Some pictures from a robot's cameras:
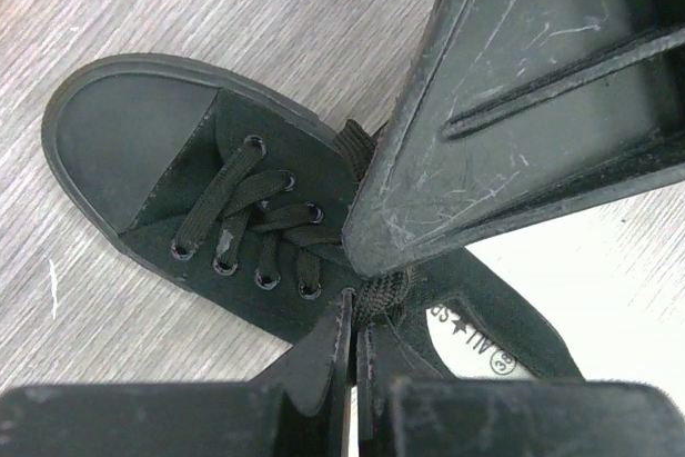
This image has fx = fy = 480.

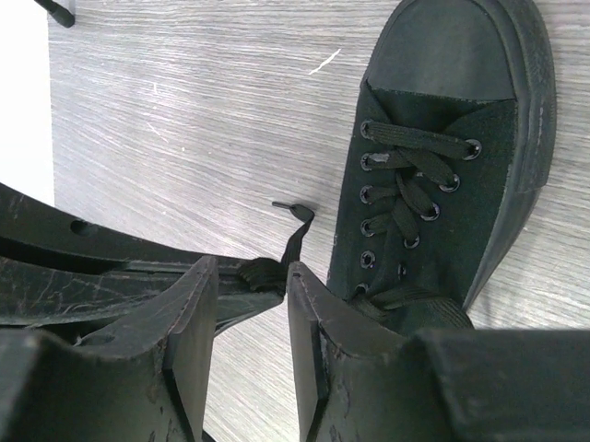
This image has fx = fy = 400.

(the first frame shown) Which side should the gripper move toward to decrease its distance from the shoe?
left
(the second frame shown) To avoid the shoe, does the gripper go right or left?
left
